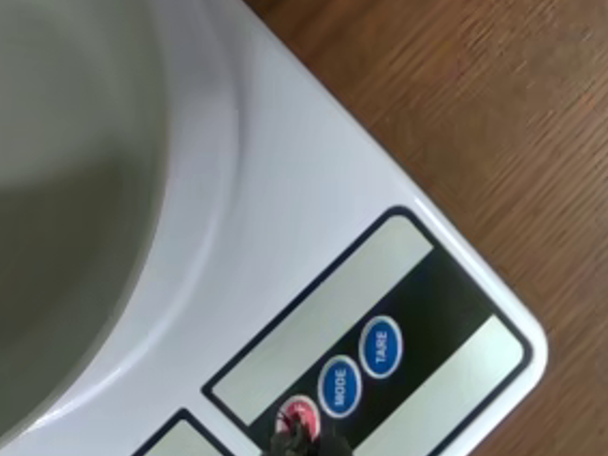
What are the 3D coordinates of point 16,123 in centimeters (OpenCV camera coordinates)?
(-6.3, -2.3, 15.4)

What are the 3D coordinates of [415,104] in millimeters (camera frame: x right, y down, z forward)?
(32, -35, 198)

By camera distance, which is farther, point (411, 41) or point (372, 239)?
point (411, 41)

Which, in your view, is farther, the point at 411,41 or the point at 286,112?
the point at 411,41

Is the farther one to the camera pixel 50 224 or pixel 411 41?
pixel 411 41

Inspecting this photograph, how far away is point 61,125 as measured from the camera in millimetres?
154

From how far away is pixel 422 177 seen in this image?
0.649ft

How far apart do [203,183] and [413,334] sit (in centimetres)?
6.6

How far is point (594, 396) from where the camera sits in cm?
19.8

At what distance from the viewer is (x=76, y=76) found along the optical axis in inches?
5.99

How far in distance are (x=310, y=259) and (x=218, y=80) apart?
0.159 ft

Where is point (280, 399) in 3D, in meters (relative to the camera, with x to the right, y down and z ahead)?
(-0.006, 0.043, 0.175)

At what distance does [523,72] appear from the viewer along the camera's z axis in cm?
20.0

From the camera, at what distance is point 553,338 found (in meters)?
0.198

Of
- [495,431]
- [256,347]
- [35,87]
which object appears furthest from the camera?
[495,431]

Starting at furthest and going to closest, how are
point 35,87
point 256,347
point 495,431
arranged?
point 495,431, point 256,347, point 35,87

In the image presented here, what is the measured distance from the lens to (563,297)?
0.651 ft

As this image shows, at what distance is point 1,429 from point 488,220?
0.451 ft

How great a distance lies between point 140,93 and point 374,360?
3.40 inches

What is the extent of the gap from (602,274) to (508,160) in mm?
43

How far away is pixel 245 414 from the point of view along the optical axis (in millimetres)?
174

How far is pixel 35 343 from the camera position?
14.3cm
